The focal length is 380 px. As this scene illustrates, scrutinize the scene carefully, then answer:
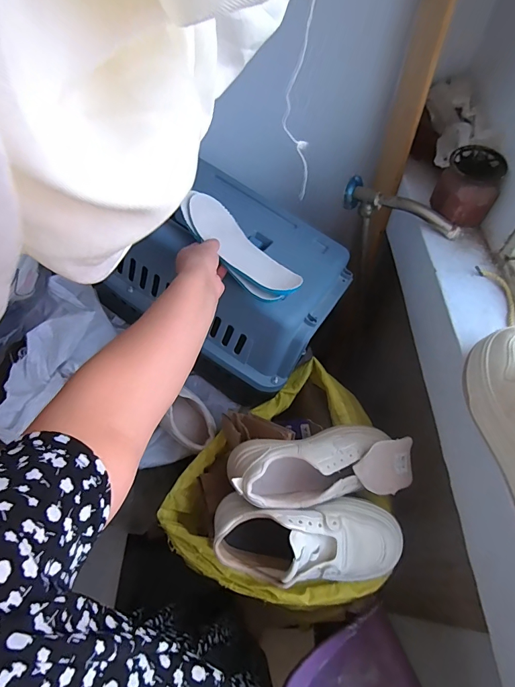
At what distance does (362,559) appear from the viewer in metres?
0.469

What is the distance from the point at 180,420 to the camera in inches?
28.40

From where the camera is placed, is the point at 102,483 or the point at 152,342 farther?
the point at 152,342

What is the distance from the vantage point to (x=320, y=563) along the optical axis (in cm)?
46.8

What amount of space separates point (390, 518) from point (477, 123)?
2.009 ft

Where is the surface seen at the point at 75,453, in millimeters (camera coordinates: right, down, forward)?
(-129, 78, 265)

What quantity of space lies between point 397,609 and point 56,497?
898 millimetres

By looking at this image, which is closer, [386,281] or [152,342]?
[152,342]

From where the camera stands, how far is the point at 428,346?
1.968 ft

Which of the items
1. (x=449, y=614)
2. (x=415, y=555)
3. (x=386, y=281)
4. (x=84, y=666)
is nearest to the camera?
(x=84, y=666)

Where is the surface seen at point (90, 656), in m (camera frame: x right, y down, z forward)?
(-0.092, 0.172, 0.206)

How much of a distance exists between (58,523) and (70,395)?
0.109m

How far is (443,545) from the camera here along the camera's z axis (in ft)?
2.230

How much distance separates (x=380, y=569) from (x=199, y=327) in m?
0.380

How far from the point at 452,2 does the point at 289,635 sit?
1373 mm

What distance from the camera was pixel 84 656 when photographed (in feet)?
0.661

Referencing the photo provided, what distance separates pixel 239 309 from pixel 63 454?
0.373 metres

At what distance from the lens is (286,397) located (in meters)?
0.722

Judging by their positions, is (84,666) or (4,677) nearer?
(4,677)

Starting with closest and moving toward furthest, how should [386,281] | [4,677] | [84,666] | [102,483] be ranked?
[4,677] → [84,666] → [102,483] → [386,281]

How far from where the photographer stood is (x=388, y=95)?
2.288 feet

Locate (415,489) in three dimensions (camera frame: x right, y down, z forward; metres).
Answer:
(0.328, 0.305, 0.784)

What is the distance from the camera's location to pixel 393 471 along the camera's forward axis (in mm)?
531
